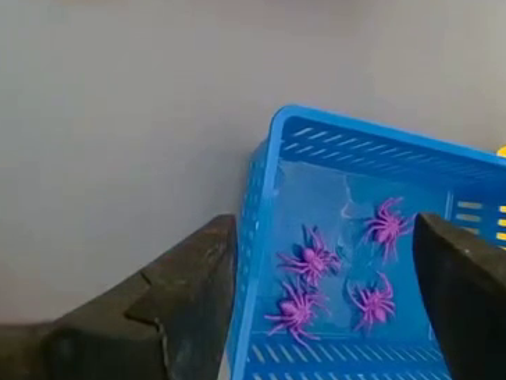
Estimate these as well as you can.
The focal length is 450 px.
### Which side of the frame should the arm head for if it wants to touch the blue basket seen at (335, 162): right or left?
right

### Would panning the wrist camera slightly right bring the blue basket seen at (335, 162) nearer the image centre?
yes

